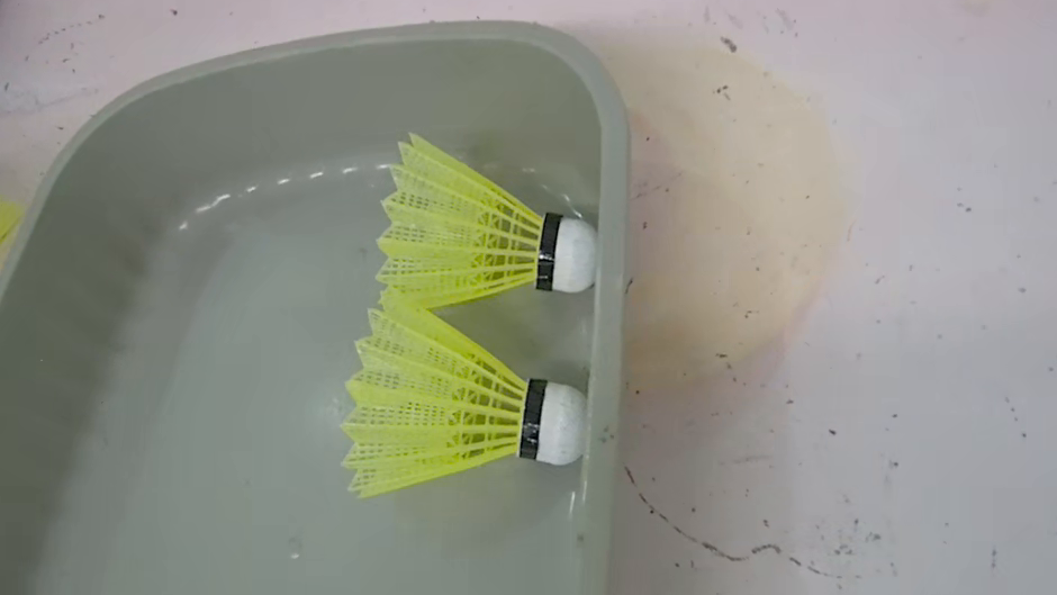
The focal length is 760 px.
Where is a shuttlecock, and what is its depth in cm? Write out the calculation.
Pixel: (470, 245)
Endpoints: (385, 203), (556, 291)
Size in the image = √((556 - 385)² + (291 - 203)²) = 192 px
Real size ≈ 6.8 cm
Depth = focal length · real size / size in the image = 760 · 6.8 / 192 = 26.9 cm
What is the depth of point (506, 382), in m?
0.252
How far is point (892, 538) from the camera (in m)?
0.225
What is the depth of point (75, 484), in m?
0.323
